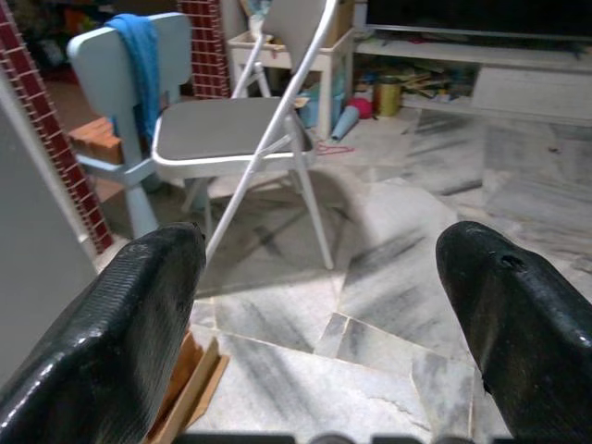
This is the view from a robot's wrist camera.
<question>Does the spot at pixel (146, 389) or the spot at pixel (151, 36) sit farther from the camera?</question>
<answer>the spot at pixel (151, 36)</answer>
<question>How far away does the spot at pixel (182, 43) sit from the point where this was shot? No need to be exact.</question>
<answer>106 cm</answer>
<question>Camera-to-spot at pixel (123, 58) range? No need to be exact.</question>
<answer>89 cm</answer>
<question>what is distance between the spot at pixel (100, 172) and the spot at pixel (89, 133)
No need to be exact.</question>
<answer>12 cm</answer>
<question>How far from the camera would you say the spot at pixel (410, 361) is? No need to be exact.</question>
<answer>90 cm</answer>
